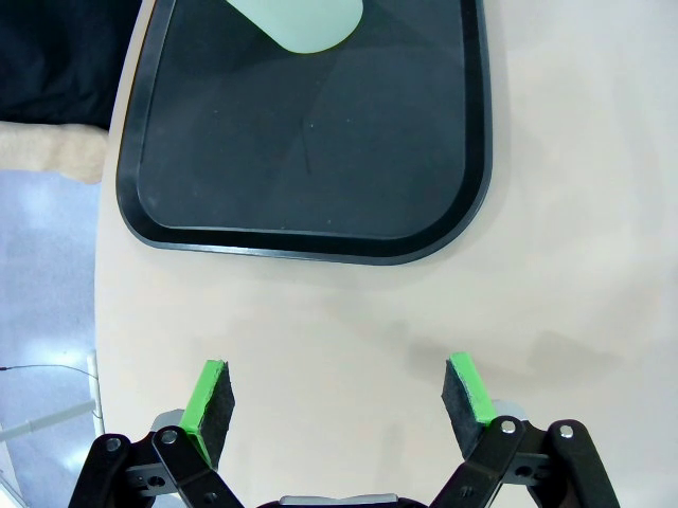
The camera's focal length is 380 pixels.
At what distance from the camera does the point at <645, 422> appear, in cm? Reply in plain English.
It's 16.2 centimetres away.
What's the camera's distance to the point at <68, 258>, in cm? Reply in plain English.
Somewhere near 148.2 centimetres.
How far is the point at <40, 276> from where the picture was taken, in cm? Reply in plain English.
The point at <40, 276> sits about 156.8 centimetres away.
What is the direct line distance between the point at <569, 59> and the point at <564, 372>, in cm? Reply in plain English.
18.2 centimetres or so.
